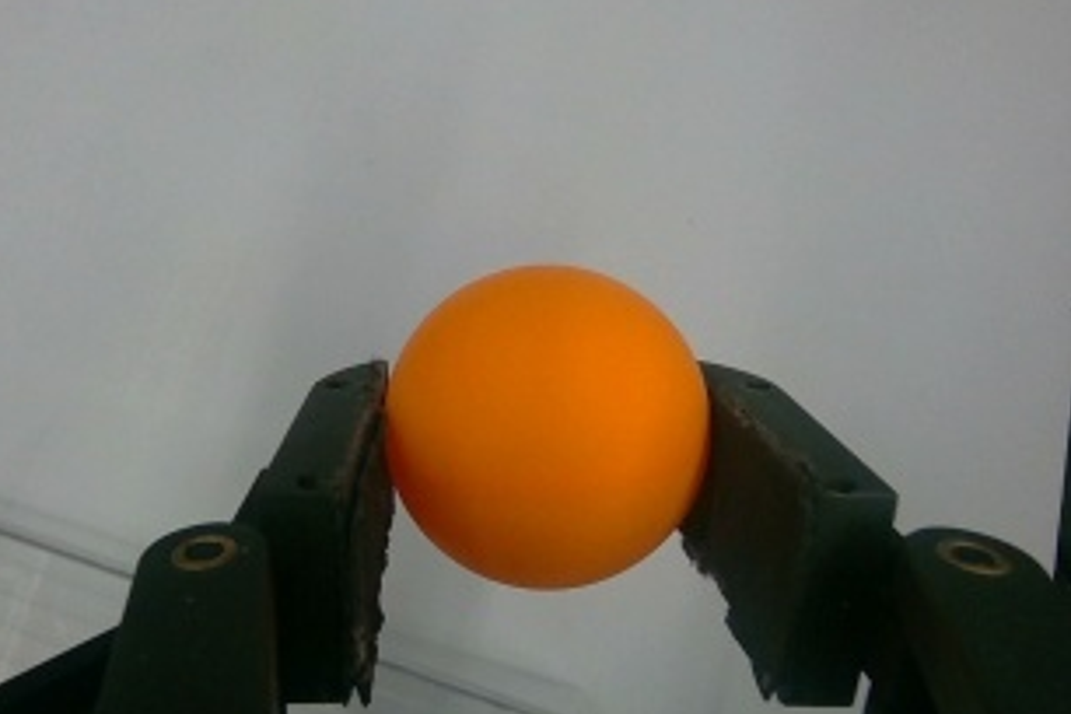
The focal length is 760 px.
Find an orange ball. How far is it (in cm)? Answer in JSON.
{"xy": [547, 400], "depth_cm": 7.5}
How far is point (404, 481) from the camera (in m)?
0.083
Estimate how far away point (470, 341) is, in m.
0.080
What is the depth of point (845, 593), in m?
0.065
